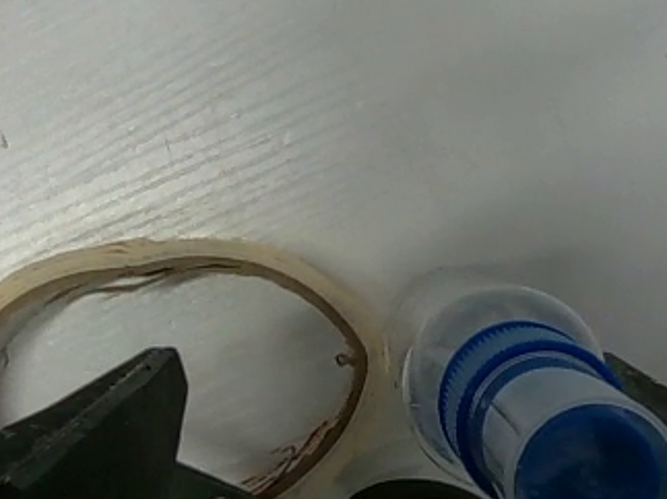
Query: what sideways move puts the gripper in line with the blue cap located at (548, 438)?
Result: 1.8 centimeters right
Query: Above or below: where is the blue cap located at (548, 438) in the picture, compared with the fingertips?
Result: below
